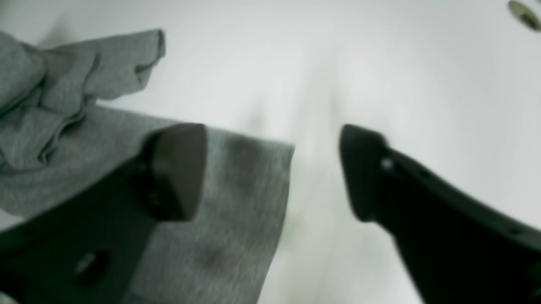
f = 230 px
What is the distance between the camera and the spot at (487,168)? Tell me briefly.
Depth: 23.7 cm.

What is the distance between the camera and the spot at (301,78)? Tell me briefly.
Depth: 28.4 cm.

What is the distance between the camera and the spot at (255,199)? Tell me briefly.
Depth: 23.9 cm.

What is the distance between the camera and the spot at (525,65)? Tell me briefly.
Depth: 27.8 cm.

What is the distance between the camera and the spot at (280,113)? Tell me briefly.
Depth: 27.0 cm.

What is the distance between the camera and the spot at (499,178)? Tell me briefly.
Depth: 23.3 cm.

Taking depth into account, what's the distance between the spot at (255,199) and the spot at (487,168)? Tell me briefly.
Approximately 24.2 cm.

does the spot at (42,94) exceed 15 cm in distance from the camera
Yes.

